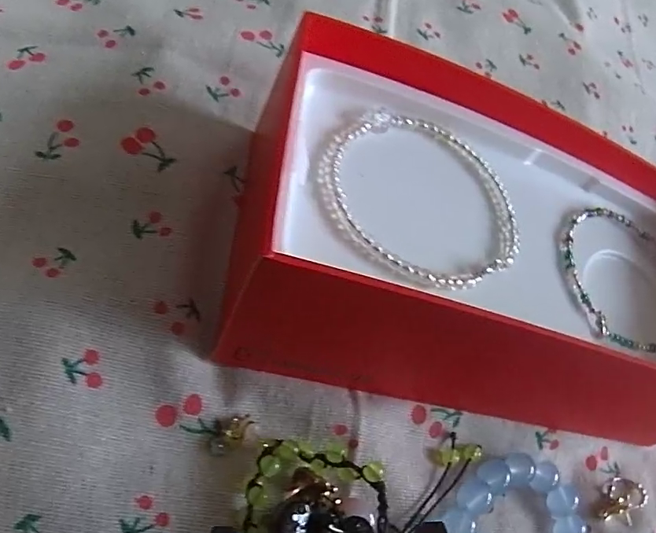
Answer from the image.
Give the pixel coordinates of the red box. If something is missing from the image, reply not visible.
[435, 365]
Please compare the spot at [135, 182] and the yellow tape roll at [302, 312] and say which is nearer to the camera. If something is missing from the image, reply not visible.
not visible
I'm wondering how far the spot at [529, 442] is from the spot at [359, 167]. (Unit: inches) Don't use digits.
four inches
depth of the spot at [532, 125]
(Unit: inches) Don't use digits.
seven inches
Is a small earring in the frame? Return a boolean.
true
